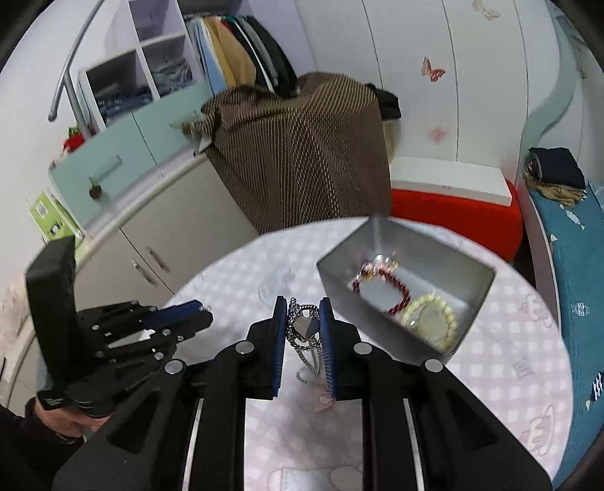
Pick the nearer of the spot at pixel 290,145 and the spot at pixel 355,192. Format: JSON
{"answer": "spot at pixel 290,145"}
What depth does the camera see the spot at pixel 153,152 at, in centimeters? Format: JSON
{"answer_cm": 68.6}
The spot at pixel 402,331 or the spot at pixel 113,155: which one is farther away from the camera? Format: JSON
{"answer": "spot at pixel 113,155"}
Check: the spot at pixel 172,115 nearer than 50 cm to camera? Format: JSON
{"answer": false}
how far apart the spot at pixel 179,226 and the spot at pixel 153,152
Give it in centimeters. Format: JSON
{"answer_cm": 30.5}
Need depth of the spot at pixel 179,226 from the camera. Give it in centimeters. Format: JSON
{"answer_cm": 76.0}
